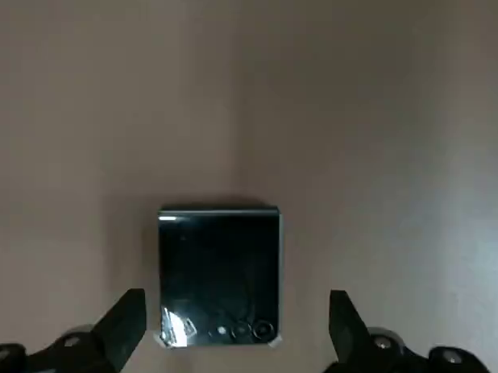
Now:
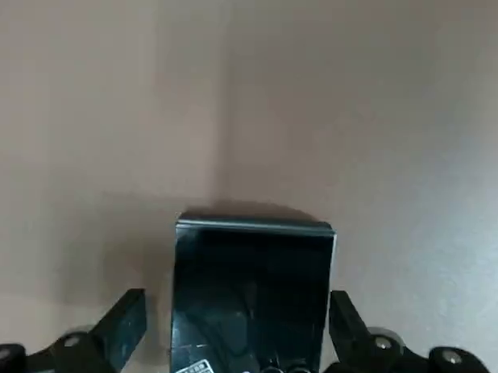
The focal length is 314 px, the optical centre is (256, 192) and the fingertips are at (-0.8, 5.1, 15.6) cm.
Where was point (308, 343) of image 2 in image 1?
[268, 302]
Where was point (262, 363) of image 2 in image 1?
[233, 319]
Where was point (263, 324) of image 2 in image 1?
[232, 288]
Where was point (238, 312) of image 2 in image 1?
[212, 281]
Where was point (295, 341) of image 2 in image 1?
[258, 301]
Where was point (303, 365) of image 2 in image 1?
[265, 318]
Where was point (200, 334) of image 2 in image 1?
[183, 301]
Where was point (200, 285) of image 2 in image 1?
[180, 261]
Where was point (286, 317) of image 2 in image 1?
[249, 282]
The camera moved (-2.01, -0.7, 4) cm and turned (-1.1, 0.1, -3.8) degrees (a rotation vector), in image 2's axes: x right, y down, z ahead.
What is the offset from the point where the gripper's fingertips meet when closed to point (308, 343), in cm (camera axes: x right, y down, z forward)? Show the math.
In image 1: (268, 302)
Lens distortion: small
Without the rotation = (268, 302) rotated by (1.1, -0.1, 3.8) degrees = (260, 296)
Parallax in x = 260 - 308 = -48 px
Pixels from centre = 260 - 256 = 4 px
Depth = (focal length * move right - pixels from centre * move ahead) / parallax = (314 * (-2.01) - 4 * 4) / (-48) = (-631.14 - 16) / (-48) = -647.14 / (-48) = 13.5 cm
Right of the camera = (x - centre x) * depth / focal length = (308 - 256) * 13.5 / 314 = 2.2 cm
Down from the camera = (y - centre y) * depth / focal length = (343 - 192) * 13.5 / 314 = 6.5 cm
From the fingertips = (right, down, depth) - fingertips = (2.2, 6.5, 13.5) - (-0.8, 5.1, 15.6) = (3.0, 1.4, -2.1) cm
Between the fingers? maybe
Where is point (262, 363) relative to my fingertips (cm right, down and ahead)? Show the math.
In image 1: (233, 319)
Lens distortion: small
Without the rotation = (233, 319) rotated by (1.1, -0.1, 3.8) degrees = (225, 310)
Parallax in y = 310 - 363 = -53 px
Pixels from centre = 310 - 192 = 118 px
Depth = (focal length * move down - pixels from centre * move ahead) / parallax = (314 * (-0.7) - 118 * 4) / (-53) = (-219.8 - 472) / (-53) = -691.8 / (-53) = 13.1 cm
Right of the camera = (x - centre x) * depth / focal length = (262 - 256) * 13.1 / 314 = 0.3 cm
Down from the camera = (y - centre y) * depth / focal length = (363 - 192) * 13.1 / 314 = 7.1 cm
From the fingertips = (right, down, depth) - fingertips = (0.3, 7.1, 13.1) - (-0.8, 5.1, 15.6) = (1.1, 2.0, -2.5) cm
Between the fingers? no
